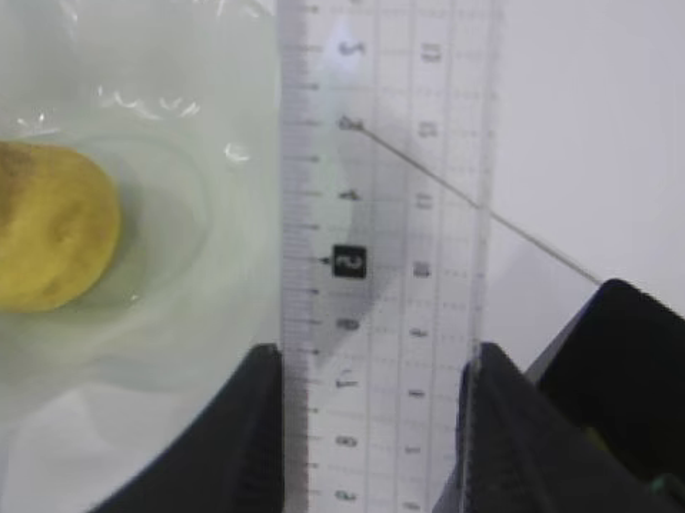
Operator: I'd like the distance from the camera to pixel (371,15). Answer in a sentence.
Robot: From where the picture was taken, pixel (371,15) is about 9.6 centimeters away.
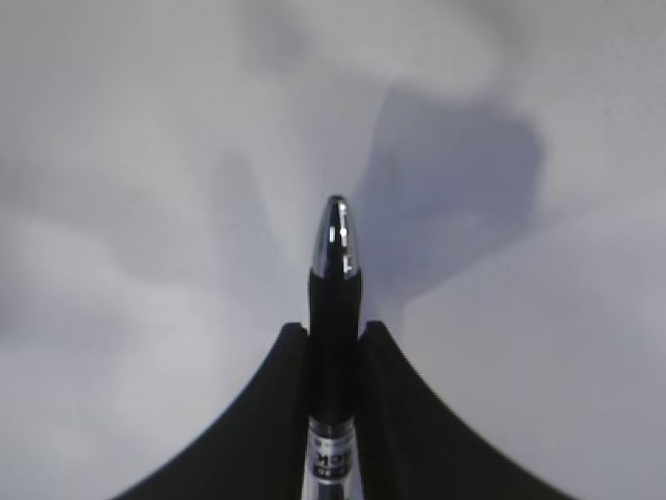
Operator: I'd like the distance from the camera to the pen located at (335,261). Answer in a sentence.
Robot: From where the picture was taken, the pen located at (335,261) is about 10.3 centimeters away.
